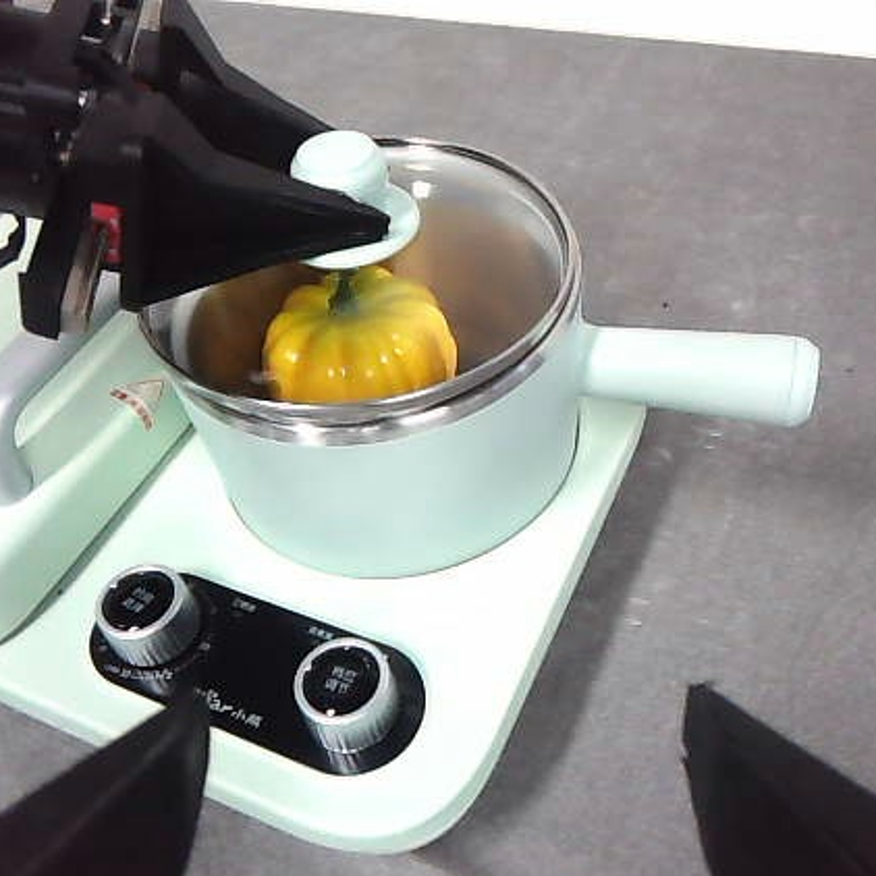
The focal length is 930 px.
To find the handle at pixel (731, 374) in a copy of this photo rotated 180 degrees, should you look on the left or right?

Left.

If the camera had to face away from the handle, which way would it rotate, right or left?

Left.

